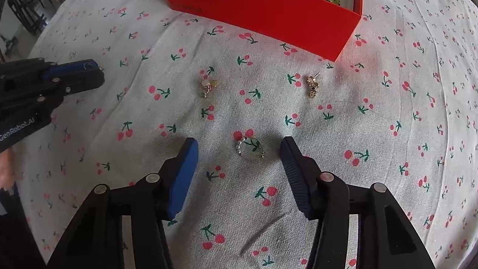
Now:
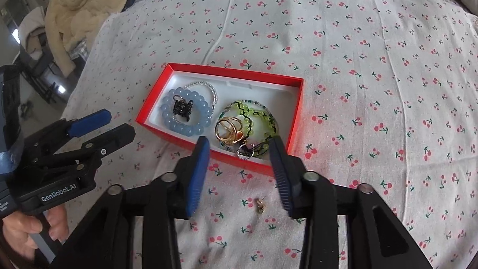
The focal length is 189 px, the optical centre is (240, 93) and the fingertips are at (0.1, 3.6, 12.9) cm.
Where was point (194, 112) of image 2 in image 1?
out of view
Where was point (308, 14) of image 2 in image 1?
out of view
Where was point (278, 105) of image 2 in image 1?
out of view
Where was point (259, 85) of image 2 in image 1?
out of view
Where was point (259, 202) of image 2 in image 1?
[310, 80]
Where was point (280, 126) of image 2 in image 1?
out of view
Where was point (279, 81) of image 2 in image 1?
out of view
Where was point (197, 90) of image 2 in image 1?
out of view
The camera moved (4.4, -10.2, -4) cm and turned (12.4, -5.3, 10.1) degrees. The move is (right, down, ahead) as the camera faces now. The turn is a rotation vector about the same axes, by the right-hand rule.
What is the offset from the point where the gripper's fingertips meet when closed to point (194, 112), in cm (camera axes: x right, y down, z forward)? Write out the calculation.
Match in image 1: out of view, so can't triangulate
Depth ≈ 20.5 cm
Right of the camera ≈ -5.1 cm
Down from the camera ≈ 2.2 cm
Offset = (right, down, depth) − fingertips = (-5.1, 2.2, 20.5) − (0.1, 3.6, 12.9) = (-5.2, -1.4, 7.6) cm
Is that point where the fingertips would close? no
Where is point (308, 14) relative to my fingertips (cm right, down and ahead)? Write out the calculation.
Match in image 1: out of view, so can't triangulate
Depth ≈ 29.3 cm
Right of the camera ≈ 11.8 cm
Down from the camera ≈ -13.6 cm
Offset = (right, down, depth) − fingertips = (11.8, -13.6, 29.3) − (0.1, 3.6, 12.9) = (11.7, -17.2, 16.4) cm
Is that point where the fingertips would close? no
